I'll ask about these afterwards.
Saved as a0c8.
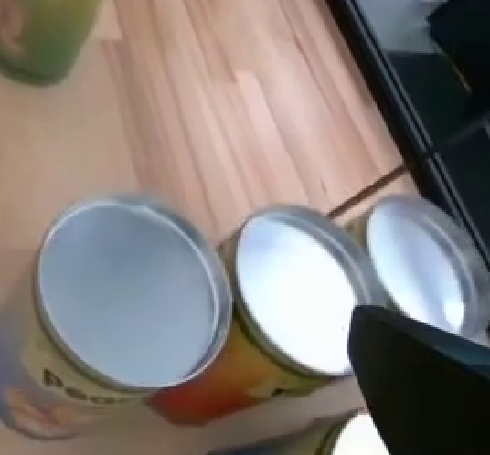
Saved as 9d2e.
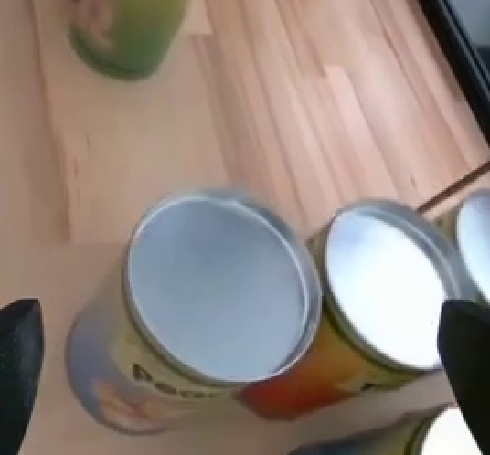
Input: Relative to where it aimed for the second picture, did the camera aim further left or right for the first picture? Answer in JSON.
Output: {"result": "right"}
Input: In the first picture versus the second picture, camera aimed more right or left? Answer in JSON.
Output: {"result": "right"}
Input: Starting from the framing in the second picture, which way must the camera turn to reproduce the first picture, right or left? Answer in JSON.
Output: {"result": "right"}
